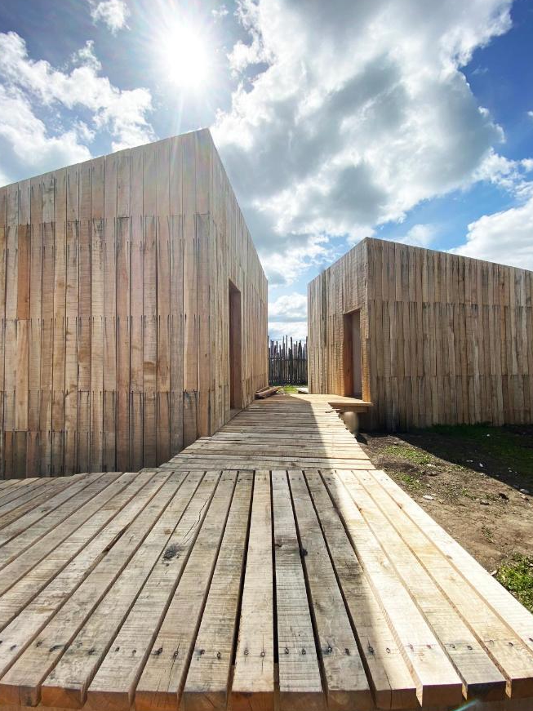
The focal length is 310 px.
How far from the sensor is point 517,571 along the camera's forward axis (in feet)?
8.43

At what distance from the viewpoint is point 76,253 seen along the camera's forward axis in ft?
13.1

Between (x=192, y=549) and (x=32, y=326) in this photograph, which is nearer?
(x=192, y=549)

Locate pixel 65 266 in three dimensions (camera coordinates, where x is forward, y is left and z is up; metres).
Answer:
(4.02, 2.56, 1.14)

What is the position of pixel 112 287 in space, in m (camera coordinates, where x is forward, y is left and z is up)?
(3.93, 1.93, 0.85)

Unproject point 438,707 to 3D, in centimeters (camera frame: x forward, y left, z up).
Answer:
(101, -56, -114)

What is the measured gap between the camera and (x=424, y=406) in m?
6.98

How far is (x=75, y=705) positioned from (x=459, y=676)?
1155mm

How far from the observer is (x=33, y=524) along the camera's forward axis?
1.90m

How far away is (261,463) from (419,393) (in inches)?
212

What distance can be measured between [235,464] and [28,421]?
3.04 metres

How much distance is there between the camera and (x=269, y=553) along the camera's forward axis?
1520 millimetres

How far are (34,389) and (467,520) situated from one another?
5.37m

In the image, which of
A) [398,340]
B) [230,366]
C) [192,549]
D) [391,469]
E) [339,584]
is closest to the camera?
[339,584]

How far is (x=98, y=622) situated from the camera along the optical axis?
1.14 m

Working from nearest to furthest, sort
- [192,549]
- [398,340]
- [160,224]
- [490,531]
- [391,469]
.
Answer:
[192,549] < [490,531] < [160,224] < [391,469] < [398,340]

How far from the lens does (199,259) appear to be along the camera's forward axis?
384cm

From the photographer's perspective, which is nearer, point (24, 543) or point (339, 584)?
point (339, 584)

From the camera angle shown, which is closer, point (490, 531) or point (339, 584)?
point (339, 584)

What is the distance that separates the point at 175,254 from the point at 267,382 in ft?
22.6

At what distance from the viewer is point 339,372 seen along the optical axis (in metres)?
8.54

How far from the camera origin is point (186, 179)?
3.87 meters

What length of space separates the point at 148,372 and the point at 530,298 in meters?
8.96
